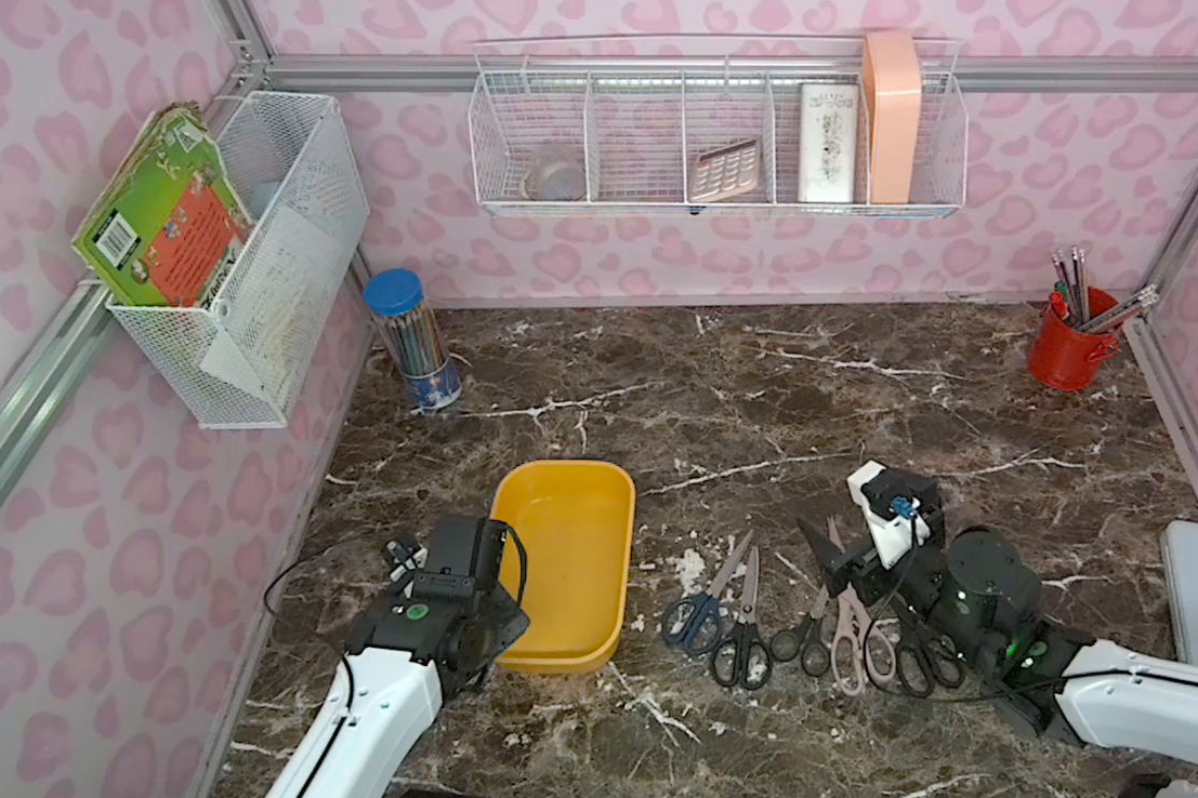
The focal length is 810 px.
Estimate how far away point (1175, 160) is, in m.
1.09
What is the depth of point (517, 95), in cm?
95.7
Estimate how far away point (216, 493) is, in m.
0.91
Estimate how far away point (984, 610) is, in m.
0.63
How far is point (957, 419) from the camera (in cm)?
109.9
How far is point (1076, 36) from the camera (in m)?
0.96
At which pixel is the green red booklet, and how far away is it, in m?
(166, 221), 0.730 m
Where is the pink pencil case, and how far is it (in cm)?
(893, 58), 83.6 cm
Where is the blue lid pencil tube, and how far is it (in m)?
(433, 378), 1.081 m
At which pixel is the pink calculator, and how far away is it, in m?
(725, 171), 0.960 m
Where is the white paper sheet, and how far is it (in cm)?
(281, 295), 86.0 cm
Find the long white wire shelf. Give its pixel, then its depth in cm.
(615, 127), 102.4 cm
